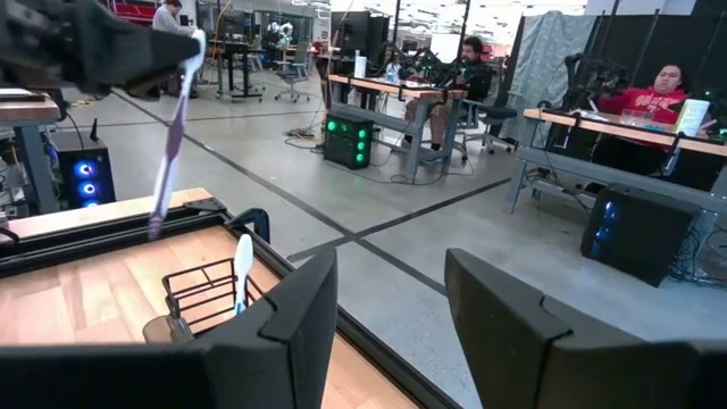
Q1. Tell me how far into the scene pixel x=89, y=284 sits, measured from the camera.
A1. approx. 0.49 meters

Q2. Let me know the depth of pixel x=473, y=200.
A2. approx. 3.18 meters

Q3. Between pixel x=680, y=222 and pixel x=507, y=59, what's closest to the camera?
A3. pixel x=680, y=222

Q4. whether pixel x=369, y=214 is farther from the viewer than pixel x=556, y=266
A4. yes

